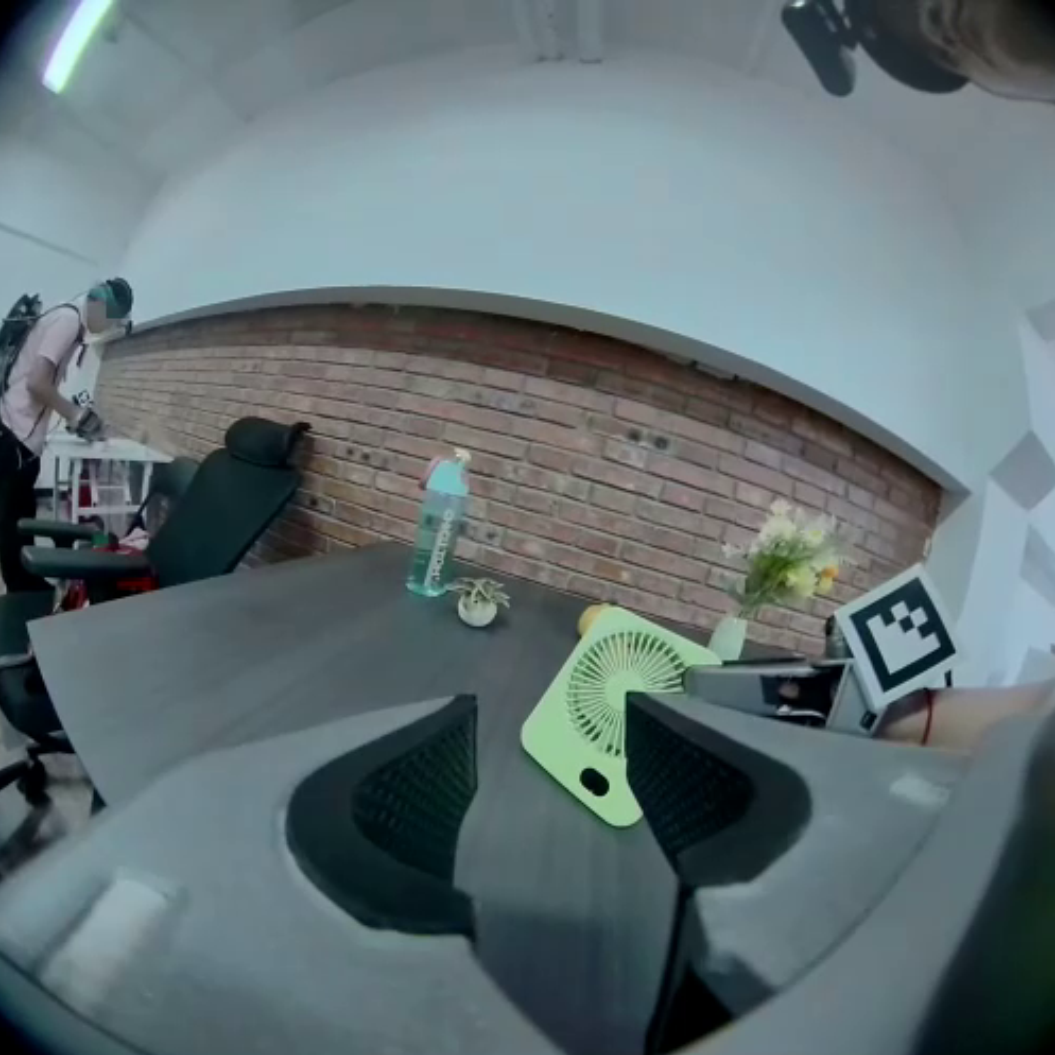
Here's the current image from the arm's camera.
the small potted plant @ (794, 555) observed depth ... 16 in
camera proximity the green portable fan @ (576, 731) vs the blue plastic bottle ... The green portable fan
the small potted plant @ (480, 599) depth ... 19 in
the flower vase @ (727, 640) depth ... 20 in
